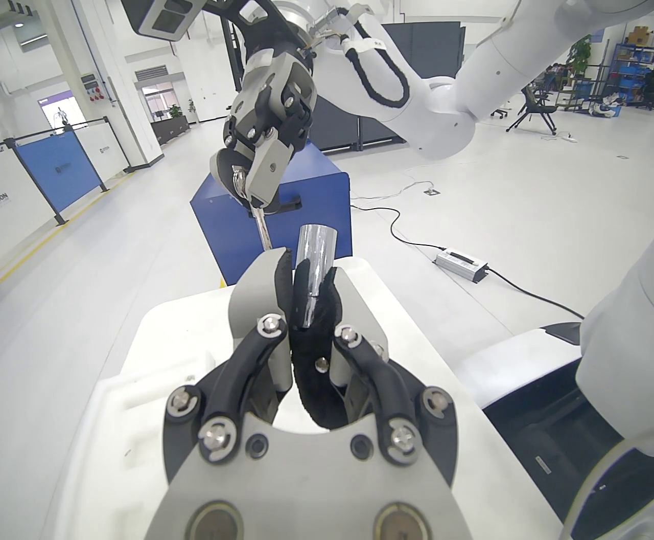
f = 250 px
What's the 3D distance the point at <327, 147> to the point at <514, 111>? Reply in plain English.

Roughly 3.96 m in a straight line.

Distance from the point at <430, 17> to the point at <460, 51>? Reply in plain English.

Best guess: 2.78 m.

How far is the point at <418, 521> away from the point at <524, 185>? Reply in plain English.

About 3.23 m.

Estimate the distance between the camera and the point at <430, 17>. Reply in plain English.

Maybe 4.52 m.

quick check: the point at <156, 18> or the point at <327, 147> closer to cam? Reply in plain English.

The point at <156, 18> is nearer.

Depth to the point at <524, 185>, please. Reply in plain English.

I'd estimate 2.32 m.

